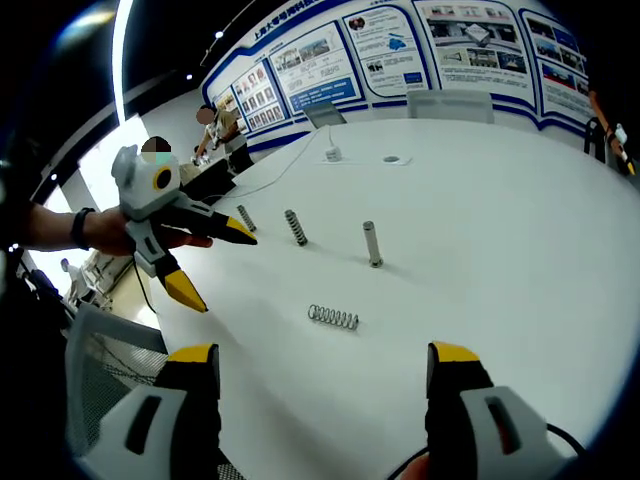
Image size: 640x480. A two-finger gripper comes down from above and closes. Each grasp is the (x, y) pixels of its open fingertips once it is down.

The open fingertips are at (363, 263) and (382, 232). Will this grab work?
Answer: Yes

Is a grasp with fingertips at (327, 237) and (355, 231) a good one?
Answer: No

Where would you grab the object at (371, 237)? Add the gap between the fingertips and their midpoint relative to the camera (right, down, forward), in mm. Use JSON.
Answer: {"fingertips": [[354, 247], [391, 245]], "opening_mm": 41, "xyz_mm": [53, -1, 226]}

